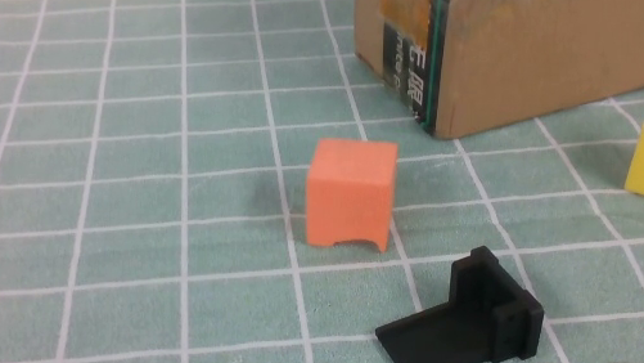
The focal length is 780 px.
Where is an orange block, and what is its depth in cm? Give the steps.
Pixel: (351, 192)
Edges: (346, 242), (354, 140)
Size in pixels = √((354 − 346)² + (242 − 140)²) = 102 px
Actual size ≈ 4.5 cm
Distance = focal length × actual size ÷ size in pixels = 780 × 4.5 ÷ 102 = 34.4 cm
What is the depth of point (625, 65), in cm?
42.8
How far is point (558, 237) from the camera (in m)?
0.35
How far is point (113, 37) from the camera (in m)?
0.52
